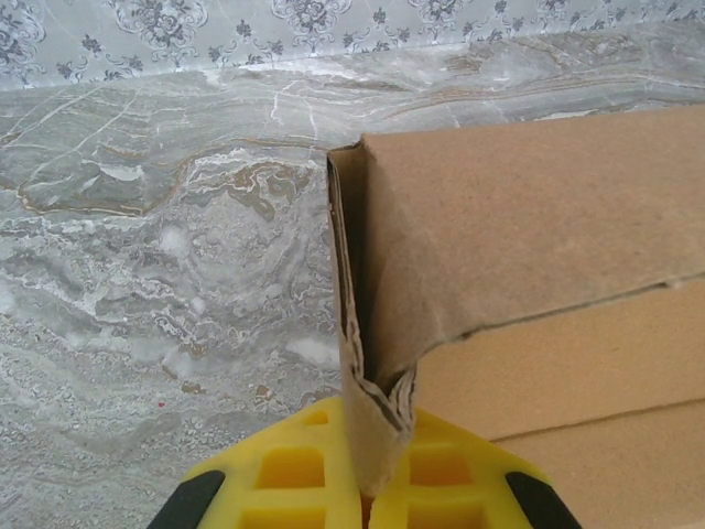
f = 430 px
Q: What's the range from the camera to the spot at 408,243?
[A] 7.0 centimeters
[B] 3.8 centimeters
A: [A] 7.0 centimeters
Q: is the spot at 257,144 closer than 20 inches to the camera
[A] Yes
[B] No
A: [A] Yes
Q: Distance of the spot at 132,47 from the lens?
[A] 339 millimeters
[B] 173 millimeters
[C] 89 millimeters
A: [A] 339 millimeters
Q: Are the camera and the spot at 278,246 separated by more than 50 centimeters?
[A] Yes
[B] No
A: [B] No
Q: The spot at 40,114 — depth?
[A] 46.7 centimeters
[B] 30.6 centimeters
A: [B] 30.6 centimeters
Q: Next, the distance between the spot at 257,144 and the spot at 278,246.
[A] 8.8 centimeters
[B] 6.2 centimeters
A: [A] 8.8 centimeters
